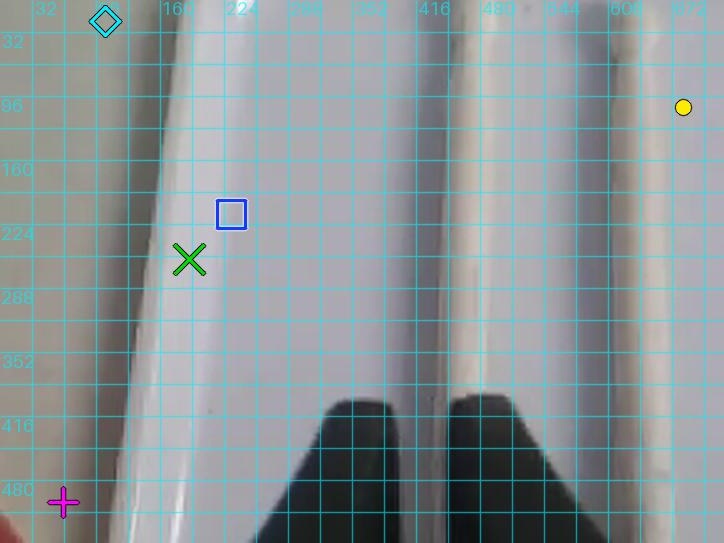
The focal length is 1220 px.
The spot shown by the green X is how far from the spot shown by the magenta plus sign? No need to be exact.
I'd say 7 cm.

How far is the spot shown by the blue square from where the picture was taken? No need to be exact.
I'd say 35 cm.

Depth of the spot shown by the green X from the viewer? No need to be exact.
Approximately 34 cm.

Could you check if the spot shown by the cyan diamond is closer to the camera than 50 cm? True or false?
true

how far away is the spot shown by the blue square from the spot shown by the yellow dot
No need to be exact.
roughly 13 cm

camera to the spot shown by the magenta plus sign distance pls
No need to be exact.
The camera is 34 cm from the spot shown by the magenta plus sign.

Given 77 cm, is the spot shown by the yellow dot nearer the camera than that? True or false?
true

